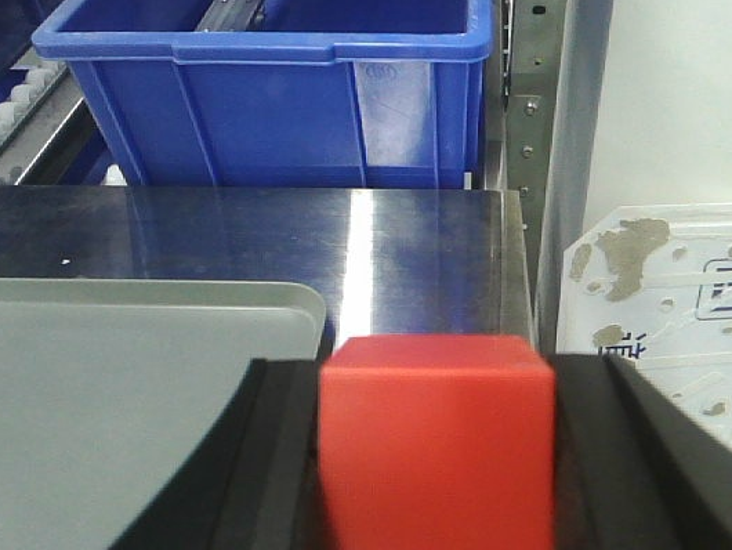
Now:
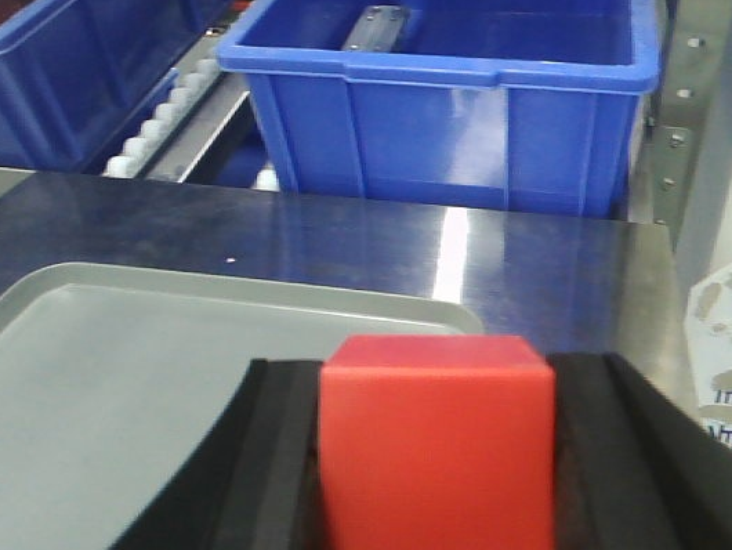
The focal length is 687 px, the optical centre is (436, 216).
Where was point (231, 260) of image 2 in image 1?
[68, 261]
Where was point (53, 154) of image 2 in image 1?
out of view
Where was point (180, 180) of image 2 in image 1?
[15, 182]
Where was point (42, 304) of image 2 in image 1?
out of view
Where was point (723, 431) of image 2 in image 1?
hidden
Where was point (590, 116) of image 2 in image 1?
[431, 87]
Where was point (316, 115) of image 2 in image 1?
[153, 102]
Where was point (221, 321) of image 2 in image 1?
[53, 326]
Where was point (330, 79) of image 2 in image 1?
[159, 62]
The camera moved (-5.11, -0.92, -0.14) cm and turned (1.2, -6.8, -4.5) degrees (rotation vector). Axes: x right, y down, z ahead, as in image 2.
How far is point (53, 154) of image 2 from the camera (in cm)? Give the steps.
Match in image 1: out of view, so can't triangulate
Depth by eye ≈ 66.9 cm
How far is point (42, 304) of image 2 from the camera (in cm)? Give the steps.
Match in image 1: out of view, so can't triangulate
Depth by eye ≈ 50.1 cm
